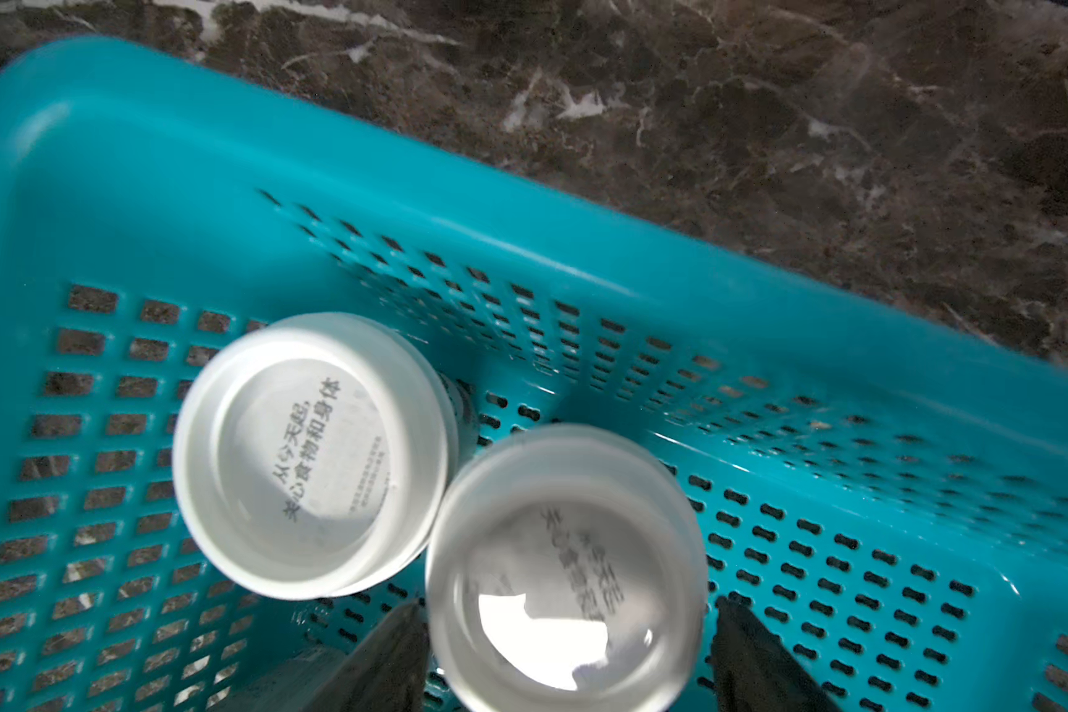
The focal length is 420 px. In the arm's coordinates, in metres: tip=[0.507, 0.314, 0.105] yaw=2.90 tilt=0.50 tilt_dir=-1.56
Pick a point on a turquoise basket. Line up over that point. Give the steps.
Turquoise basket: at (554, 212)
Spot straight below the gripper: (566, 618)
Error right in the picture ~ 0.000 m
Error up in the picture ~ 0.079 m
Picture right, in the arm's axes = (cos(yaw), sin(yaw)) = (cos(2.90), sin(2.90)) = (-0.971, 0.239)
Picture up, in the arm's axes = (-sin(yaw), cos(yaw)) = (-0.239, -0.971)
Move = error right * picture right + error up * picture up = 0.000 * (-0.971, 0.239) + 0.079 * (-0.239, -0.971) = (-0.019, -0.077) m
Goal = tip + move = (0.507, 0.314) + (-0.019, -0.077) = (0.488, 0.237) m
Length of the move = sqrt((-0.019)**2 + (-0.077)**2) = 0.079 m
Lined up before moving (within 0.02 m)? 0.079 >= 0.02, so no
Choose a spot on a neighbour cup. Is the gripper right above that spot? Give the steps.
Neighbour cup: at (309, 457)
Spot straight below the gripper: (566, 618)
Error right in the picture ~ -0.070 m
Error up in the picture ~ 0.031 m
Picture right, in the arm's axes = (cos(yaw), sin(yaw)) = (cos(2.90), sin(2.90)) = (-0.971, 0.239)
Picture up, in the arm's axes = (-sin(yaw), cos(yaw)) = (-0.239, -0.971)
Move = error right * picture right + error up * picture up = -0.070 * (-0.971, 0.239) + 0.031 * (-0.239, -0.971) = (0.061, -0.047) m
Goal = tip + move = (0.507, 0.314) + (0.061, -0.047) = (0.568, 0.267) m
Length of the move = sqrt(0.061**2 + (-0.047)**2) = 0.077 m
Lined up (within 0.02 m)? 0.077 >= 0.02, so no
